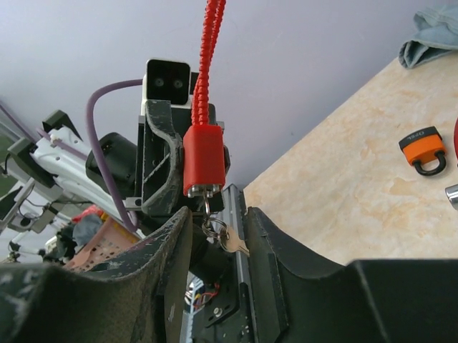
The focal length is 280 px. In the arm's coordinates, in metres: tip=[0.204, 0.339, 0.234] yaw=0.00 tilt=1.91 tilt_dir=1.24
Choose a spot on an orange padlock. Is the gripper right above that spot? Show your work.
Orange padlock: at (422, 146)
Going straight down, the gripper lands at: (221, 211)
Offset right in the image ≈ 0.168 m
Offset up in the image ≈ 0.204 m
Image right, in the arm's axes = (cos(yaw), sin(yaw)) = (cos(0.00), sin(0.00)) = (1.000, 0.000)
Image up, in the arm's axes = (-sin(yaw), cos(yaw)) = (0.000, 1.000)
Move = offset right × image right + offset up × image up = 0.168 × (1.000, 0.000) + 0.204 × (0.000, 1.000) = (0.168, 0.204) m
Goal = tip + move = (0.204, 0.339) + (0.168, 0.204) = (0.372, 0.543) m
Distance to move = √(0.168² + 0.204²) = 0.264 m
Lined up (within 0.02 m)? 0.264 ≥ 0.02, so no
